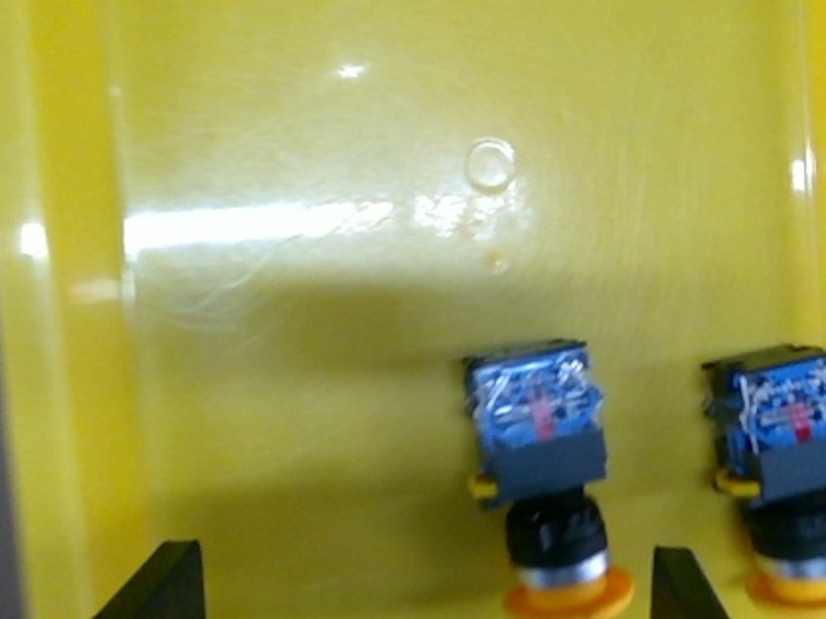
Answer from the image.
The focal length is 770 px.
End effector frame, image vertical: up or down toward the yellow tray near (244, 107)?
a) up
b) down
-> a)
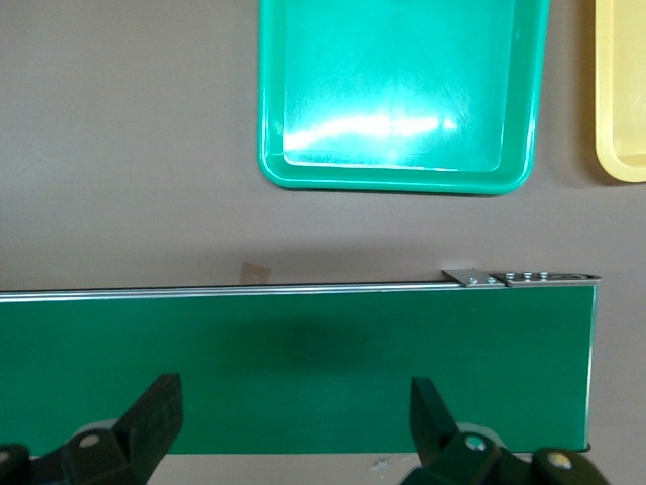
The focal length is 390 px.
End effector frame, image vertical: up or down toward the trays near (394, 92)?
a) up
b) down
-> a)
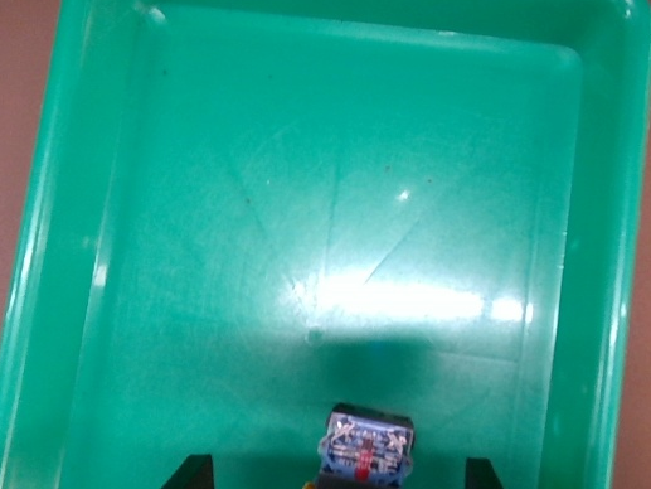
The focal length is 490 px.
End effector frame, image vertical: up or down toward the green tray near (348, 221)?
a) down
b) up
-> b)
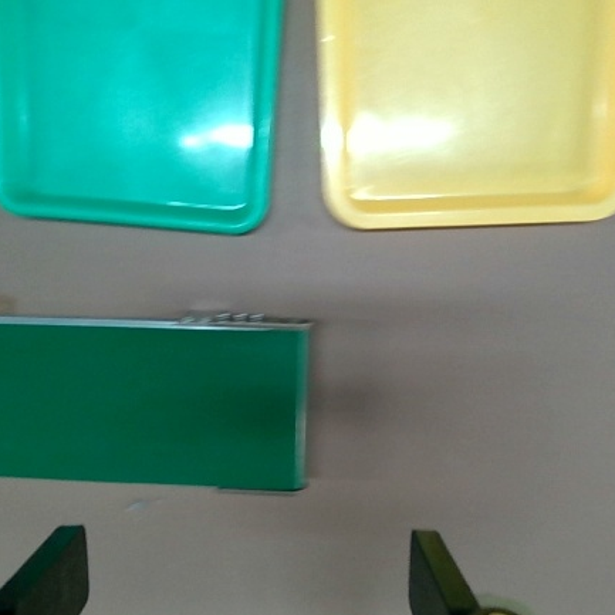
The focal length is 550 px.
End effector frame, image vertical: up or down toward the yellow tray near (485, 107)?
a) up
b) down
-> a)
